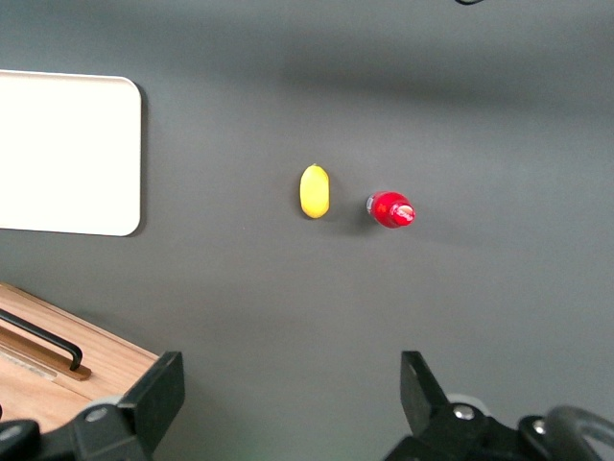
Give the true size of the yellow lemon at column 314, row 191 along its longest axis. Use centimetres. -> Looks like 8.7 cm.
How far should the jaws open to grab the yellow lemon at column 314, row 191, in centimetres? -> Probably around 4.7 cm.
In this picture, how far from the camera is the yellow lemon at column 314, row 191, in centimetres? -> I'd say 57.6 cm.
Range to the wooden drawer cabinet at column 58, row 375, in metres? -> Maybe 0.512 m.
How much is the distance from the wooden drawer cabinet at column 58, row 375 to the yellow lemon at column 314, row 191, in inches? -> Straight line: 17.7 in.
